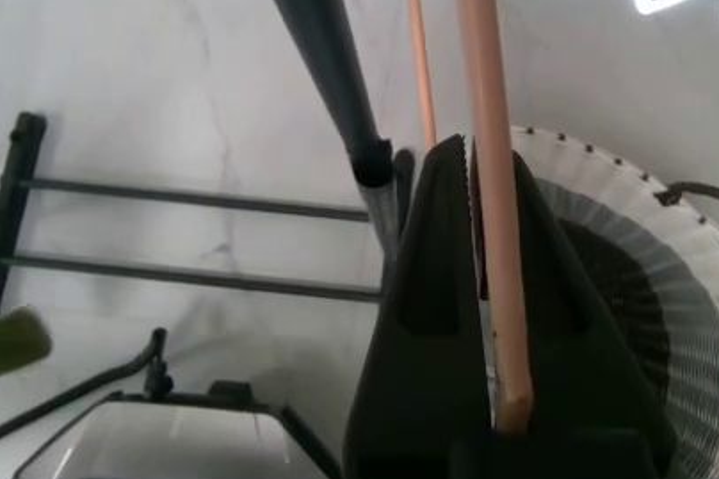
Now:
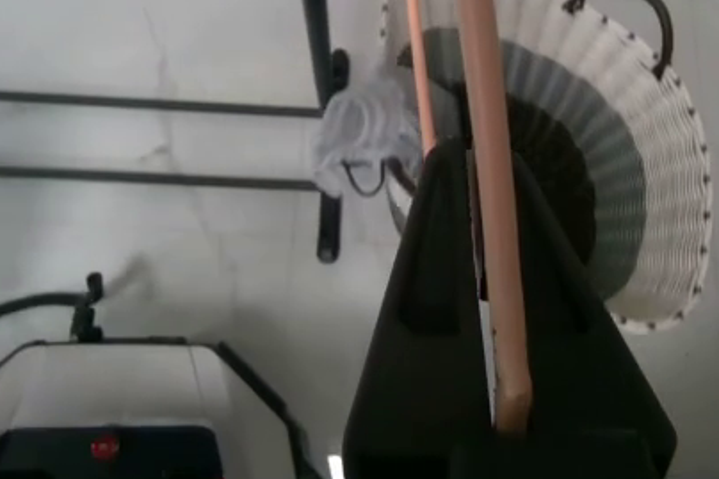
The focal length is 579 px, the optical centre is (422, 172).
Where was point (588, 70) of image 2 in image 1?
[676, 244]
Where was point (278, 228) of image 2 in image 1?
[332, 335]
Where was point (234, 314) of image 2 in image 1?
hidden
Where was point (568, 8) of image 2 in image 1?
[661, 198]
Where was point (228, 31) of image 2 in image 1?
[292, 122]
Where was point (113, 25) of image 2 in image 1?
[179, 114]
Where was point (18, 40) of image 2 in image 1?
[89, 127]
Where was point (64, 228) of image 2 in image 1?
[128, 325]
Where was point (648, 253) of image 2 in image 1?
out of view
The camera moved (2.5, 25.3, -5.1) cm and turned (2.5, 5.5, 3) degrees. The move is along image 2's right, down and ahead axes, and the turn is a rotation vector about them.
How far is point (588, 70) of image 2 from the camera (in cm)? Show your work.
Same point in image 1: (676, 244)
Lens distortion: small
Corrected for the turn = (676, 244) rotated by (-2.5, -5.5, -3) degrees = (617, 255)
Shift in y = 255 - 70 = 185 px
Pixels from centre = 255 - 172 = 83 px
Depth = (focal length · move down - pixels from centre · move ahead) / shift = (579 · 25.3 - 83 · (-5.1)) / 185 = (14648.7 - (-423.3)) / 185 = 15072 / 185 = 81.5 cm
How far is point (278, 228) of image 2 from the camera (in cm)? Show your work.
Same point in image 1: (332, 335)
Lens distortion: small
Corrected for the turn = (332, 335) rotated by (-2.5, -5.5, -3) degrees = (282, 372)
Shift in y = 372 - 228 = 144 px
Pixels from centre = 372 - 172 = 200 px
Depth = (focal length · move down - pixels from centre · move ahead) / shift = (579 · 25.3 - 200 · (-5.1)) / 144 = (14648.7 - (-1020)) / 144 = 15668.7 / 144 = 108.8 cm
